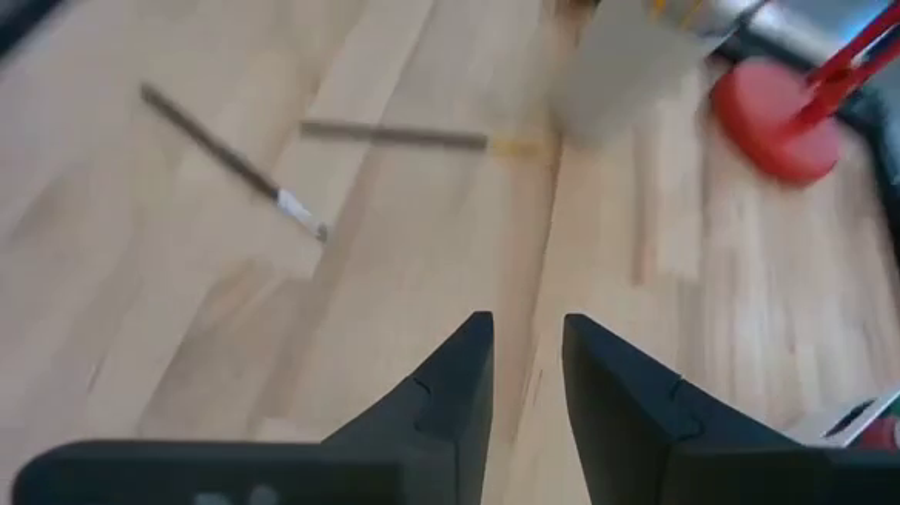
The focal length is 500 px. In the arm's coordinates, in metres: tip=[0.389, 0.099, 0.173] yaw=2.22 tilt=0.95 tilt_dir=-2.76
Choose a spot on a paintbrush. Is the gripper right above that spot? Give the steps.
Paintbrush: at (235, 162)
Where the gripper would land: (385, 488)
Error right in the picture ≈ -0.111 m
Error up in the picture ≈ 0.172 m
Picture right, in the arm's axes = (cos(yaw), sin(yaw)) = (cos(2.22), sin(2.22)) = (-0.605, 0.797)
Picture up, in the arm's axes = (-sin(yaw), cos(yaw)) = (-0.797, -0.605)
Move = error right × picture right + error up × picture up = -0.111 × (-0.605, 0.797) + 0.172 × (-0.797, -0.605) = (-0.070, -0.193) m
Goal = tip + move = (0.389, 0.099) + (-0.070, -0.193) = (0.319, -0.094) m
Distance to move = √((-0.070)² + (-0.193)²) = 0.205 m
Lined up (within 0.02 m)? 0.205 ≥ 0.02, so no
